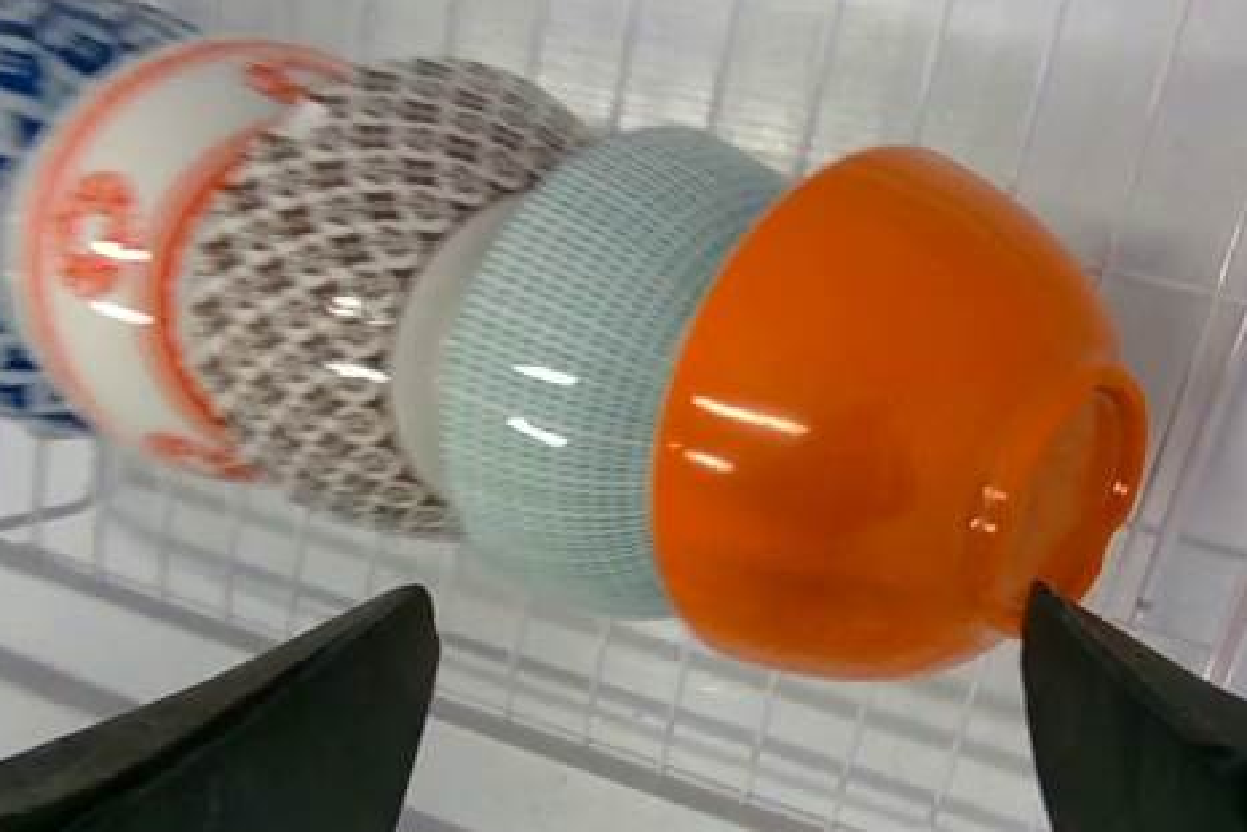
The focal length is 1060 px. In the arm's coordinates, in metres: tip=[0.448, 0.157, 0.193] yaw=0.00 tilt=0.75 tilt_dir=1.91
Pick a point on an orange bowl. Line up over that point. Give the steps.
Orange bowl: at (903, 437)
Going straight down, the gripper lands at: (798, 548)
Gap right in the image ~ 0.018 m
Gap up in the image ~ 0.021 m
Image right, in the arm's axes = (cos(yaw), sin(yaw)) = (cos(0.00), sin(0.00)) = (1.000, 0.000)
Image up, in the arm's axes = (-sin(yaw), cos(yaw)) = (0.000, 1.000)
Move = gap right * image right + gap up * image up = 0.018 * (1.000, 0.000) + 0.021 * (0.000, 1.000) = (0.018, 0.021) m
Target = tip + move = (0.448, 0.157) + (0.018, 0.021) = (0.466, 0.178) m
Length of the move = sqrt(0.018**2 + 0.021**2) = 0.028 m
Lined up to begin with (within 0.02 m)? 0.028 >= 0.02, so no
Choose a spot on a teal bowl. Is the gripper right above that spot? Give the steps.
Teal bowl: at (592, 282)
Going straight down, the gripper lands at: (798, 548)
Gap right in the image ~ -0.040 m
Gap up in the image ~ 0.047 m
Image right, in the arm's axes = (cos(yaw), sin(yaw)) = (cos(0.00), sin(0.00)) = (1.000, 0.000)
Image up, in the arm's axes = (-sin(yaw), cos(yaw)) = (0.000, 1.000)
Move = gap right * image right + gap up * image up = -0.040 * (1.000, 0.000) + 0.047 * (0.000, 1.000) = (-0.040, 0.047) m
Target = tip + move = (0.448, 0.157) + (-0.040, 0.047) = (0.408, 0.204) m
Length of the move = sqrt((-0.040)**2 + 0.047**2) = 0.062 m
Lined up (within 0.02 m)? 0.062 >= 0.02, so no
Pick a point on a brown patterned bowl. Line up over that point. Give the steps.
Brown patterned bowl: at (343, 201)
Going straight down, the gripper lands at: (798, 548)
Gap right in the image ~ -0.093 m
Gap up in the image ~ 0.063 m
Image right, in the arm's axes = (cos(yaw), sin(yaw)) = (cos(0.00), sin(0.00)) = (1.000, 0.000)
Image up, in the arm's axes = (-sin(yaw), cos(yaw)) = (0.000, 1.000)
Move = gap right * image right + gap up * image up = -0.093 * (1.000, 0.000) + 0.063 * (0.000, 1.000) = (-0.093, 0.063) m
Target = tip + move = (0.448, 0.157) + (-0.093, 0.063) = (0.355, 0.220) m
Length of the move = sqrt((-0.093)**2 + 0.063**2) = 0.112 m
Lined up to begin with (within 0.02 m)? 0.112 >= 0.02, so no
